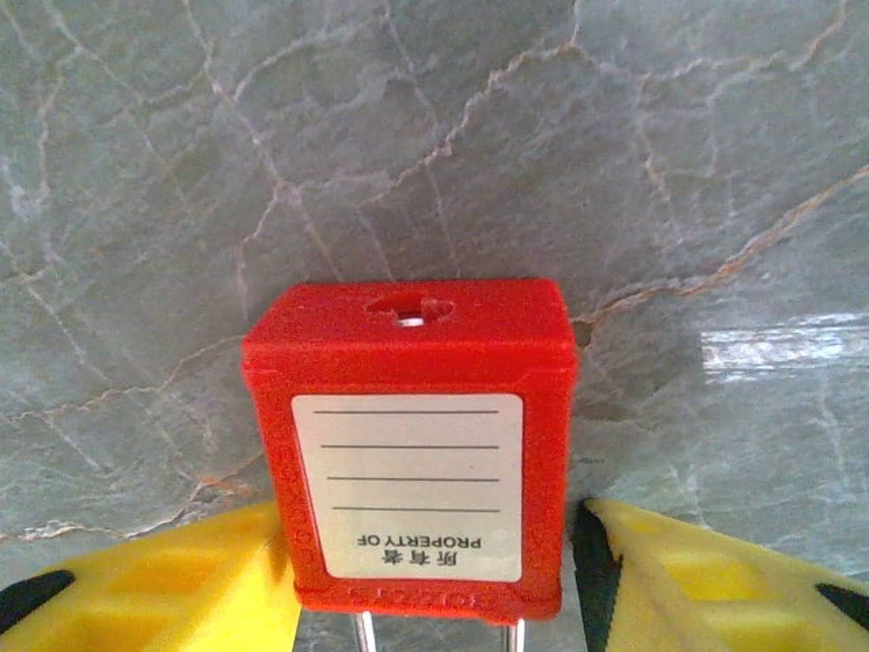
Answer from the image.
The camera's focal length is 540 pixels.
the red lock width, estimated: 3.8 cm
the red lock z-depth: 6.3 cm
